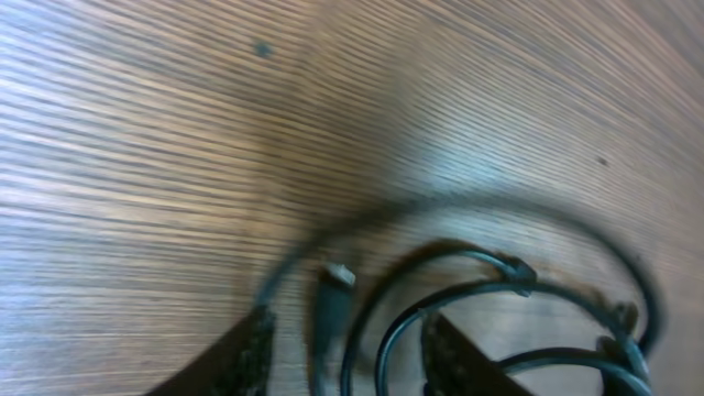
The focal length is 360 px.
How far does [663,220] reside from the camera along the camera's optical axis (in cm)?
24.9

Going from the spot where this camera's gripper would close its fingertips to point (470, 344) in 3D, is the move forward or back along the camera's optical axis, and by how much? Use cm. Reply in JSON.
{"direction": "back", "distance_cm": 2.3}

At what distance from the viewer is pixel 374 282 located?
6.09 inches

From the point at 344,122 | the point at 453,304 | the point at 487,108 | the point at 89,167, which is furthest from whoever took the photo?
the point at 453,304

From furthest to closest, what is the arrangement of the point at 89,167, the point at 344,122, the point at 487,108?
the point at 487,108
the point at 344,122
the point at 89,167

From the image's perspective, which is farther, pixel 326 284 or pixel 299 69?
pixel 326 284

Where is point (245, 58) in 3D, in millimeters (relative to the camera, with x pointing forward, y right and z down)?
(108, -32, -43)

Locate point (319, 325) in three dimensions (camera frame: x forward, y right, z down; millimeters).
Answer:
(149, -14, 53)

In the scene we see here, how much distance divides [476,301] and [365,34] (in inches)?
5.63

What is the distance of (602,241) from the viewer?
0.223m

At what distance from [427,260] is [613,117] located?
13.1 cm

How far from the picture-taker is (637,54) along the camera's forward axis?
0.183m

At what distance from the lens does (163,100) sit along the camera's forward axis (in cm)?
10.2

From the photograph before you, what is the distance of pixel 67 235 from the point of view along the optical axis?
0.335 feet

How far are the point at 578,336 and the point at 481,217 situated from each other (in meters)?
0.150

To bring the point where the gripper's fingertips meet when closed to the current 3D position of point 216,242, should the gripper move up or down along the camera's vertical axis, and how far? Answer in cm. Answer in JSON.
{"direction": "up", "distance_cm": 1.9}

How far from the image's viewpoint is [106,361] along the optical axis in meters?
0.117

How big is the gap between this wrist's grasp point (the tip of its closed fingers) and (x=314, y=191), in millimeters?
52

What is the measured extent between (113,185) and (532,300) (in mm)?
217

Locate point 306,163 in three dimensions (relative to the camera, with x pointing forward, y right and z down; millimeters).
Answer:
(126, -16, -13)

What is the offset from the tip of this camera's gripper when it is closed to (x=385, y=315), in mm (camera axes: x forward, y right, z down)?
(68, 16, 19)

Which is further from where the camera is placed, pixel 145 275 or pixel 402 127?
pixel 402 127

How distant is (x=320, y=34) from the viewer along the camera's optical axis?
0.377 ft

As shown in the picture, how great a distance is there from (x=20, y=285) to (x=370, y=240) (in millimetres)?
112

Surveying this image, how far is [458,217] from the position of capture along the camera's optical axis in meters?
0.164

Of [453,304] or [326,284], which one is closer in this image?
[326,284]

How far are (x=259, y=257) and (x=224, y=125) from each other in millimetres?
48
